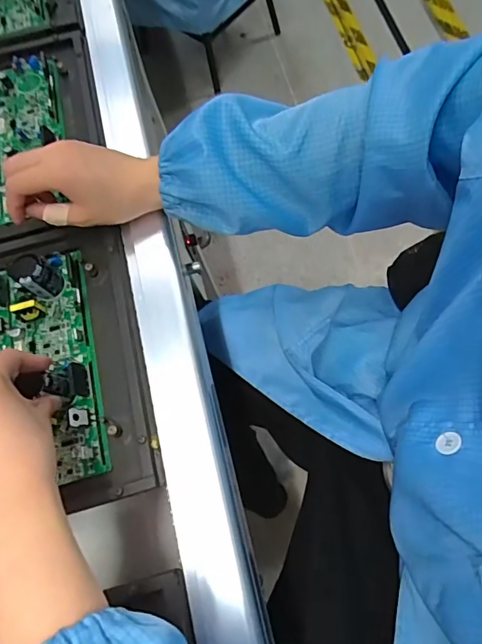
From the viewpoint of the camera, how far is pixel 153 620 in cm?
26.5

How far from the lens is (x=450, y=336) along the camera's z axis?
12.83 inches

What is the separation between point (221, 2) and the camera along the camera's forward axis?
129.8cm

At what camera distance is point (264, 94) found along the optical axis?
61.58 inches

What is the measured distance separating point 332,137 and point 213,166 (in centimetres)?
10.9

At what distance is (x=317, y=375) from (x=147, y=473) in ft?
0.771

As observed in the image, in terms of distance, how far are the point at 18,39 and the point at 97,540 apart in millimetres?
584

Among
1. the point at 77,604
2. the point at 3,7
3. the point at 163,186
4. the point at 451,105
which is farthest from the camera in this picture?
the point at 3,7

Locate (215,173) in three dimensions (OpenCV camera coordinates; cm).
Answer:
(-1.9, -13.2, 40.4)

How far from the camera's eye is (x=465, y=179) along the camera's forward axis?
29.9cm

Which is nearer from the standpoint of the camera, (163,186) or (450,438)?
(450,438)

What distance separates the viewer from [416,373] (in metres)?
0.405

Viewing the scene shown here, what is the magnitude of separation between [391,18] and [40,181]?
1738 millimetres

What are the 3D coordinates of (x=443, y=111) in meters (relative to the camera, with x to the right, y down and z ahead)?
(0.159, -0.162, 0.333)

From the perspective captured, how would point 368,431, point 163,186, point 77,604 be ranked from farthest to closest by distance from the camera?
1. point 368,431
2. point 163,186
3. point 77,604

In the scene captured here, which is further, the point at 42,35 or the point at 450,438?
the point at 42,35

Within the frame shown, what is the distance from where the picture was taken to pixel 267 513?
1.023 meters

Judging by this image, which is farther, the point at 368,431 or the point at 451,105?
the point at 368,431

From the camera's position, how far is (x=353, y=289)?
0.606 meters

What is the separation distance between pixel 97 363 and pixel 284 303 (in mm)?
277

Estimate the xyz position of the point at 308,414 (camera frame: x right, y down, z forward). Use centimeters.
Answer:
(8.6, 11.0, 53.6)

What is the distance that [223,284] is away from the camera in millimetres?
1259
